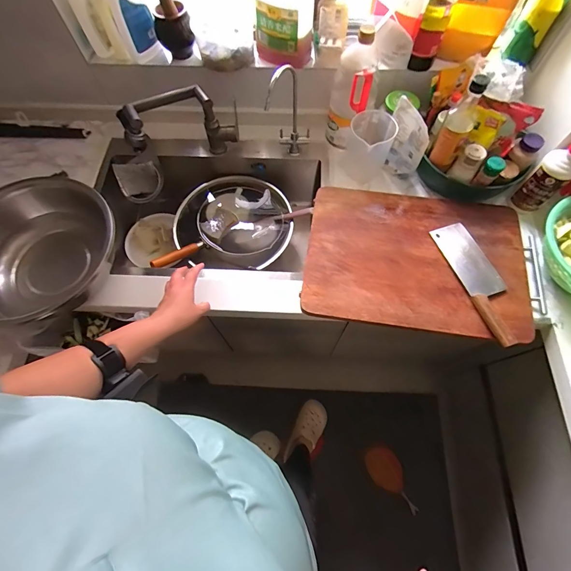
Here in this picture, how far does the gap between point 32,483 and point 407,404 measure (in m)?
1.351

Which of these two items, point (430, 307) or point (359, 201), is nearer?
point (430, 307)

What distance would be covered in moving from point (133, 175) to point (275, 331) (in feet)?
2.492

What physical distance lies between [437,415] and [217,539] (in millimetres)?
1255

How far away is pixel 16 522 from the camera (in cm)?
16.7

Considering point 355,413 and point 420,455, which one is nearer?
point 420,455

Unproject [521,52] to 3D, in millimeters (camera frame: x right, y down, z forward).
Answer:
(556, -550, 765)

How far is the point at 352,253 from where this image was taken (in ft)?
2.463

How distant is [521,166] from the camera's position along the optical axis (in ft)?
2.481

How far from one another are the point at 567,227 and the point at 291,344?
0.996 meters

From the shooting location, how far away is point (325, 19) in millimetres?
737

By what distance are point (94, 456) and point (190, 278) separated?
1.422ft

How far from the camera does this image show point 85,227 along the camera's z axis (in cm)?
80.8

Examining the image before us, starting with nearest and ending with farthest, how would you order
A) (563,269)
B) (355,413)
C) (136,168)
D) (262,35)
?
(563,269), (262,35), (136,168), (355,413)

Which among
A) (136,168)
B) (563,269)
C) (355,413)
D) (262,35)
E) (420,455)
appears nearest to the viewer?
(563,269)

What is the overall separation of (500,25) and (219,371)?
1.427 m

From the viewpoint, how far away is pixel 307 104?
2.941ft

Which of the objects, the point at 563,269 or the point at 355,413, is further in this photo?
the point at 355,413

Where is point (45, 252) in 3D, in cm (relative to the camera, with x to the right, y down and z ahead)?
(-58.9, -8.0, 79.5)

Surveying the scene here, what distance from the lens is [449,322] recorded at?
687 millimetres

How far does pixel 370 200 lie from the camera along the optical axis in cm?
79.7

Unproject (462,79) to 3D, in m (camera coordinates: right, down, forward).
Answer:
(0.416, -0.484, 0.764)

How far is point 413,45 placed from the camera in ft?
2.428
